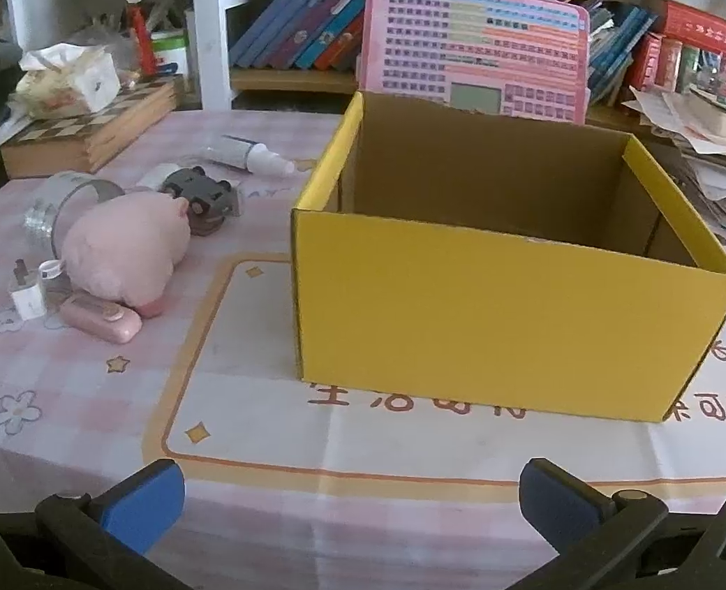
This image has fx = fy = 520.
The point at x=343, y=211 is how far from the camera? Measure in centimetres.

38.3

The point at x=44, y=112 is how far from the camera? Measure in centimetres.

56.6

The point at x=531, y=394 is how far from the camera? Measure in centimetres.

29.2

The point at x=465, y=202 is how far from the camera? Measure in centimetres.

45.0

